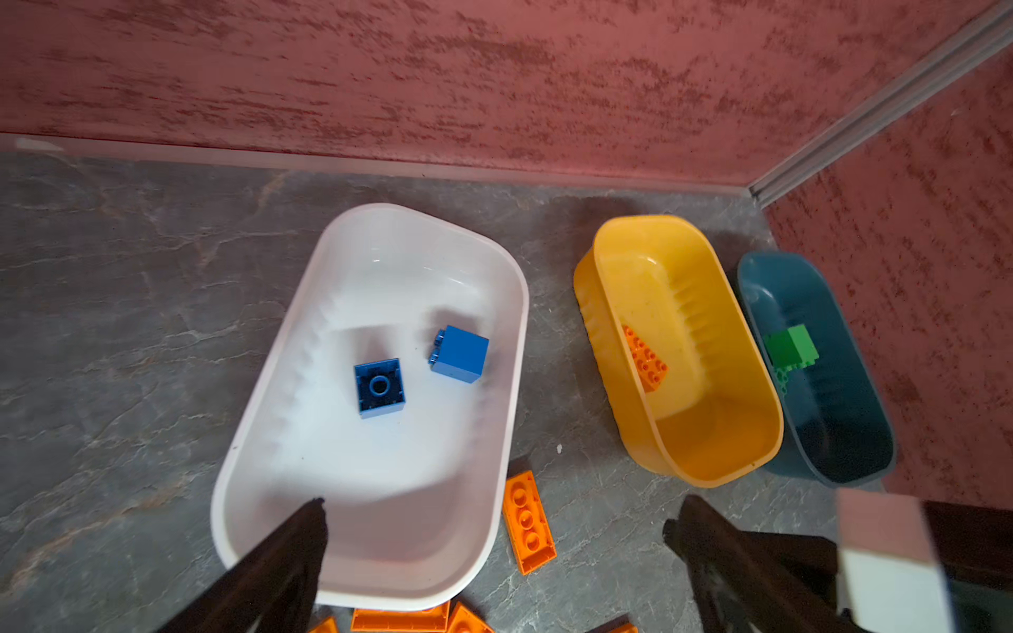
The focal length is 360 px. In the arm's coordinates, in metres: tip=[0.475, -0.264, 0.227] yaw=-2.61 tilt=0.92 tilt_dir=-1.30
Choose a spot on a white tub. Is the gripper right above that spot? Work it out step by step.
White tub: pixel (406, 473)
Spot straight below the gripper: (412, 494)
Gap right in the image ≈ -0.006 m
Gap up in the image ≈ 0.014 m
Image right, in the arm's axes = (cos(yaw), sin(yaw)) = (cos(-2.61), sin(-2.61)) = (-0.862, -0.507)
Image up, in the arm's axes = (-sin(yaw), cos(yaw)) = (0.507, -0.862)
Move = gap right × image right + gap up × image up = -0.006 × (-0.862, -0.507) + 0.014 × (0.507, -0.862) = (0.012, -0.009) m
New position = tip + move = (0.475, -0.264) + (0.012, -0.009) = (0.487, -0.273) m
Length of the move = √(0.012² + (-0.009)²) = 0.015 m
Lined up (within 0.02 m)? 0.015 < 0.02, so yes
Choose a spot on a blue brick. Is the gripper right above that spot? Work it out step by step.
Blue brick: pixel (459, 354)
Spot straight below the gripper: (412, 494)
Gap right in the image ≈ 0.025 m
Gap up in the image ≈ 0.098 m
Image right, in the arm's axes = (cos(yaw), sin(yaw)) = (cos(-2.61), sin(-2.61)) = (-0.862, -0.507)
Image up, in the arm's axes = (-sin(yaw), cos(yaw)) = (0.507, -0.862)
Move = gap right × image right + gap up × image up = 0.025 × (-0.862, -0.507) + 0.098 × (0.507, -0.862) = (0.028, -0.097) m
New position = tip + move = (0.475, -0.264) + (0.028, -0.097) = (0.503, -0.361) m
Length of the move = √(0.028² + (-0.097)²) = 0.101 m
Lined up (within 0.02 m)? 0.101 ≥ 0.02, so no
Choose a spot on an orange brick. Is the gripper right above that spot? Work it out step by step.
Orange brick: pixel (532, 544)
Spot straight below the gripper: (412, 494)
Gap right in the image ≈ 0.098 m
Gap up in the image ≈ -0.036 m
Image right, in the arm's axes = (cos(yaw), sin(yaw)) = (cos(-2.61), sin(-2.61)) = (-0.862, -0.507)
Image up, in the arm's axes = (-sin(yaw), cos(yaw)) = (0.507, -0.862)
Move = gap right × image right + gap up × image up = 0.098 × (-0.862, -0.507) + (-0.036) × (0.507, -0.862) = (-0.103, -0.019) m
New position = tip + move = (0.475, -0.264) + (-0.103, -0.019) = (0.372, -0.283) m
Length of the move = √((-0.103)² + (-0.019)²) = 0.105 m
Lined up (within 0.02 m)? 0.105 ≥ 0.02, so no
